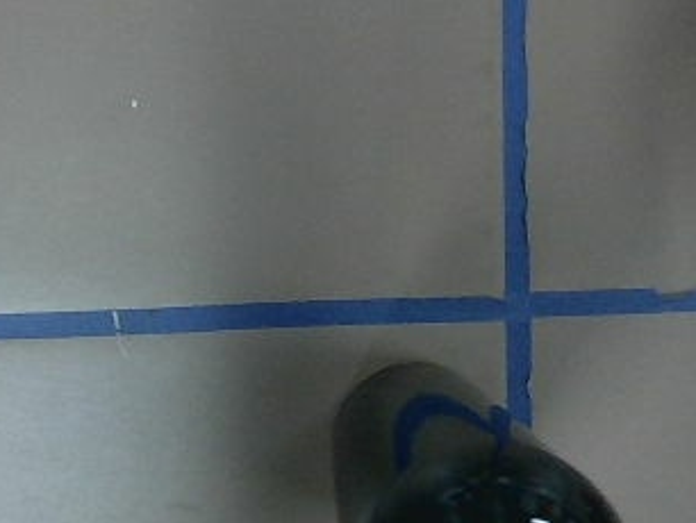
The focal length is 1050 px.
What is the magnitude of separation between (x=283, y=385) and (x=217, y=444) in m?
0.035

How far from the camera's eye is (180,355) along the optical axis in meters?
0.417

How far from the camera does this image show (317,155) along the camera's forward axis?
0.416 meters

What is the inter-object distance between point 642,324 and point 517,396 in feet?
0.190

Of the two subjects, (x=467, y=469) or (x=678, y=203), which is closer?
(x=467, y=469)

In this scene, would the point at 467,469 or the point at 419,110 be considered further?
the point at 419,110

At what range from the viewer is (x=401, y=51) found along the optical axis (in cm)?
41.6

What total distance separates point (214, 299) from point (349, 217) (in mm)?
62

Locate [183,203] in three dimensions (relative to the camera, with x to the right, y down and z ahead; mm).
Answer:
(-65, -23, 414)

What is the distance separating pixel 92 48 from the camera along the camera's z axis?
0.408 metres

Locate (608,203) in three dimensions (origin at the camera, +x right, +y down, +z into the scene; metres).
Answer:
(0.103, -0.023, 0.424)

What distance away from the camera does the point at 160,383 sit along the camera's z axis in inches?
16.41

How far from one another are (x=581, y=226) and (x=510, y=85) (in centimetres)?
6.3

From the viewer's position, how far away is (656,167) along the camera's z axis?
1.394 feet

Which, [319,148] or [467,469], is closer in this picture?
[467,469]

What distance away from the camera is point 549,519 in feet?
0.830

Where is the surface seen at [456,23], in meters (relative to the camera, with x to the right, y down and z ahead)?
(0.043, -0.094, 0.417)

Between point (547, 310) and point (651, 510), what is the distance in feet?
0.300

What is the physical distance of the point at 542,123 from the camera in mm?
421

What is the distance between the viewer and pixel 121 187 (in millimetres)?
412

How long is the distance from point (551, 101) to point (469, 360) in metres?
0.108
